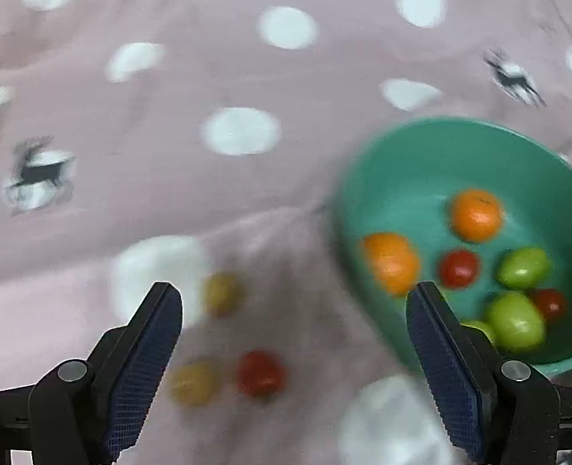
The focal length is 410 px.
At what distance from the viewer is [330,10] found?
495 millimetres

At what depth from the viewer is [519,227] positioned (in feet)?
1.036

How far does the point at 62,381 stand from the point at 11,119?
0.430 metres

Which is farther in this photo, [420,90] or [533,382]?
[420,90]

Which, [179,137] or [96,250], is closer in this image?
[96,250]

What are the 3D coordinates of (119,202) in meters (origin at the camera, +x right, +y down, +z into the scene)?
(-0.136, -0.021, 0.318)

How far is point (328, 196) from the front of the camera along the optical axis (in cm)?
29.7

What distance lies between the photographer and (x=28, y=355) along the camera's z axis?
0.759 ft

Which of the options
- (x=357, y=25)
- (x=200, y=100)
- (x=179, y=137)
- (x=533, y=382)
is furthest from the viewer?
(x=357, y=25)

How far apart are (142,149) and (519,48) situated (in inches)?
20.94

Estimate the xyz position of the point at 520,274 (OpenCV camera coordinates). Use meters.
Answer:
(0.171, 0.036, 0.268)

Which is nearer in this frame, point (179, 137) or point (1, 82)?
point (179, 137)

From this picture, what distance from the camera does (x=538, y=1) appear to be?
46.4 centimetres

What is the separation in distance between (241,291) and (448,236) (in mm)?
169

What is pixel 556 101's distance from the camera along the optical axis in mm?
486

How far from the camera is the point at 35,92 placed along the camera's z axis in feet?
1.337

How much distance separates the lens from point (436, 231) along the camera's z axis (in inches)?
12.48

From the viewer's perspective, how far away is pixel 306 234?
0.281m

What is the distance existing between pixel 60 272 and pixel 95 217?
7.2 centimetres

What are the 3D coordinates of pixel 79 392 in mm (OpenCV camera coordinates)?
(-40, 33, 70)

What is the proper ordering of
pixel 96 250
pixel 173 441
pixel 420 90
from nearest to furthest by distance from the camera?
pixel 173 441
pixel 96 250
pixel 420 90

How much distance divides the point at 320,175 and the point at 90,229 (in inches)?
7.77

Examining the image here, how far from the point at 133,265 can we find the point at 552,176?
12.66 inches
